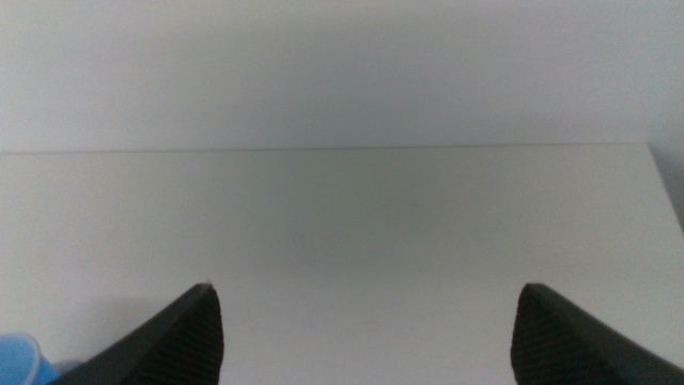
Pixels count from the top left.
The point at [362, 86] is 10.2 cm above the table.
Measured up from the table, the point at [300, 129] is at 4.4 cm.
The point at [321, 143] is 2.0 cm above the table.
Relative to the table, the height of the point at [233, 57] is 15.2 cm.
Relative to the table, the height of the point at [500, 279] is 0.0 cm.
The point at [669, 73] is 10.0 cm above the table.
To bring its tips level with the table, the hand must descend 30.0 cm.
